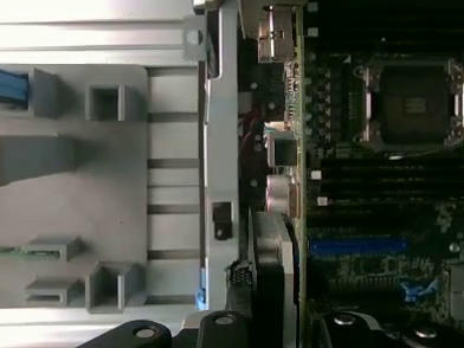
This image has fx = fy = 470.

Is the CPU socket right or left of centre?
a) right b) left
a
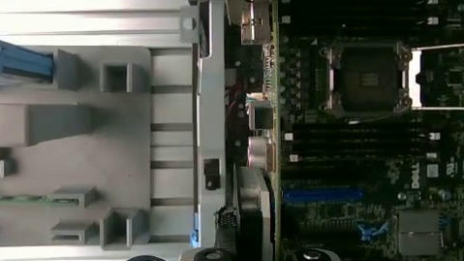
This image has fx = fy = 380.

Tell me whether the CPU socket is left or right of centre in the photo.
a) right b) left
a
